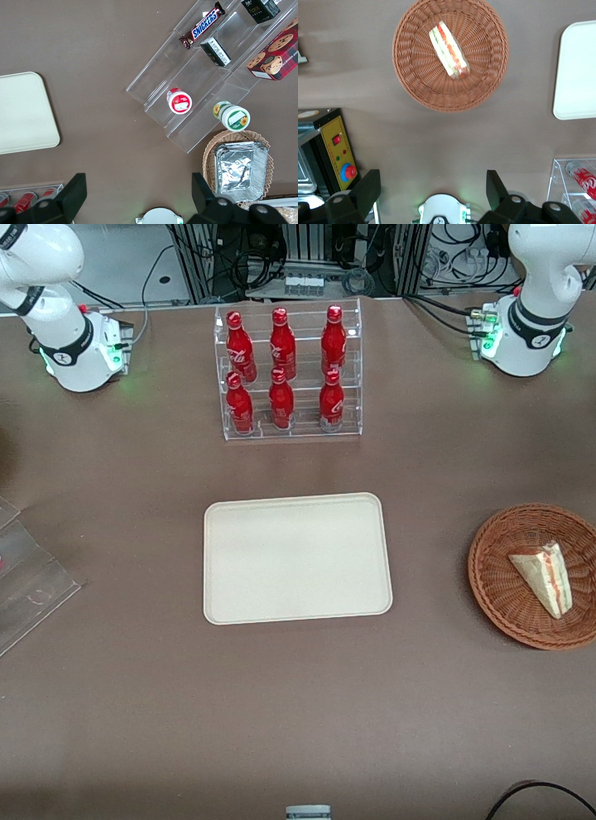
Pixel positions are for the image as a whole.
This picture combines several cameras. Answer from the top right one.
tool tip to the sandwich near x=449, y=49 along axis: 271 millimeters
claw alignment to the sandwich near x=449, y=49: Right 17 millimeters and up 155 millimeters
axial distance tip to the basket near x=410, y=70: 366 millimeters
planar TCP move to the basket near x=410, y=70: Left 91 millimeters and up 117 millimeters
